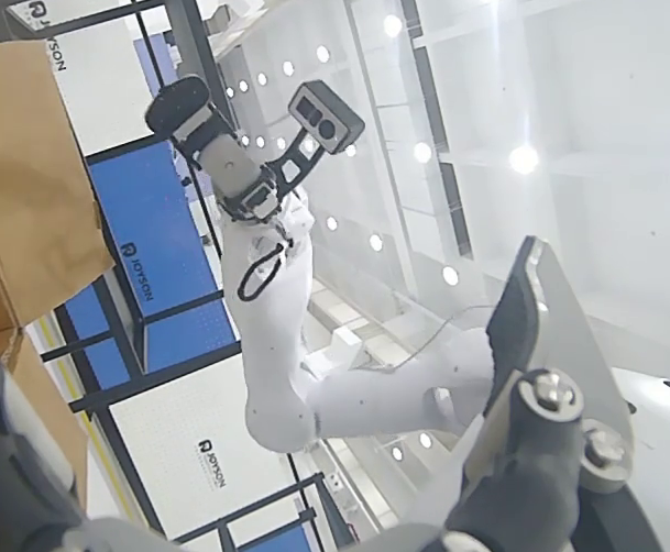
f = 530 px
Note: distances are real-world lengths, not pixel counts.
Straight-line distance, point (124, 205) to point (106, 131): 0.43 meters.
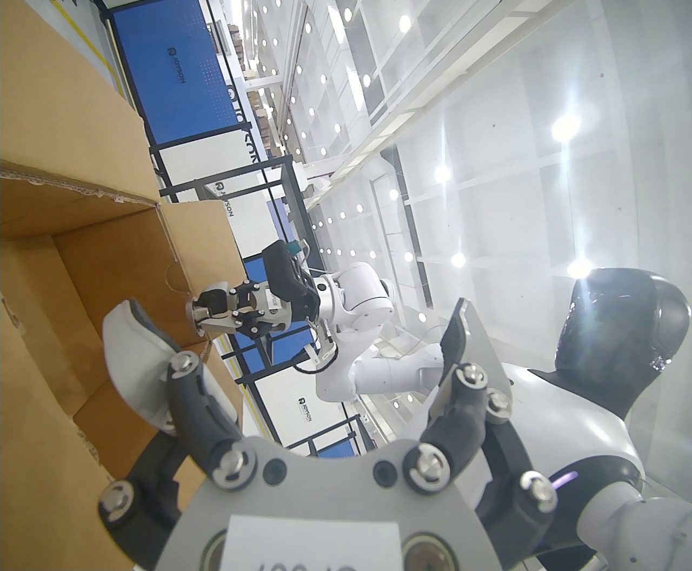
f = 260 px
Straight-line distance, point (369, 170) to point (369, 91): 1.68 meters.
